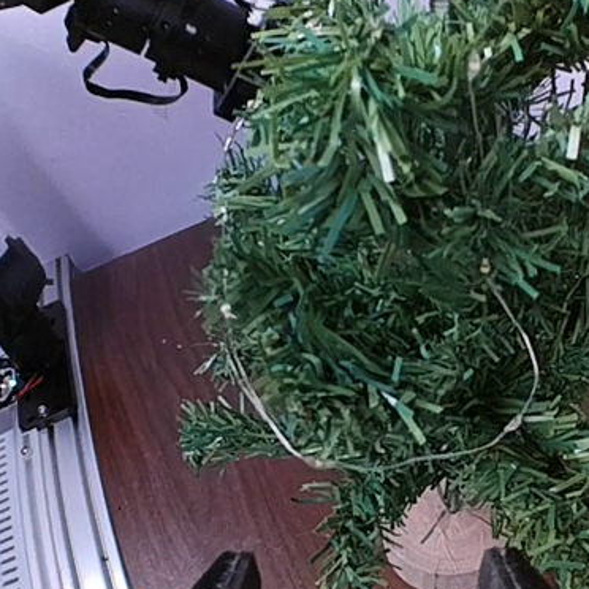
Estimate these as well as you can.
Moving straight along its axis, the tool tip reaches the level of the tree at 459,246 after 0.06 m.
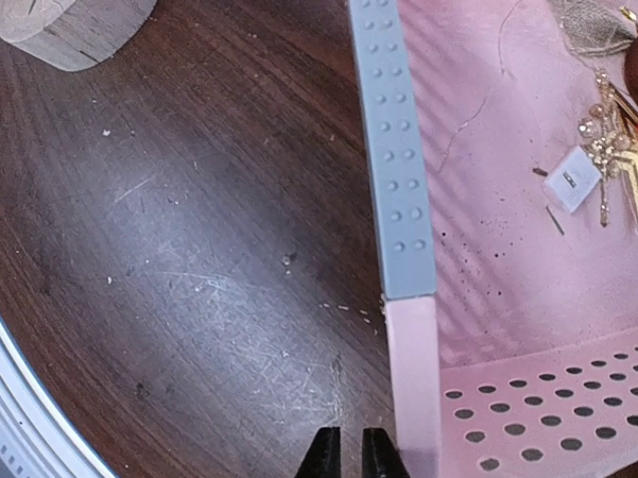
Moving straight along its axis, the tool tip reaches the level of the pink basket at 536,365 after 0.05 m.
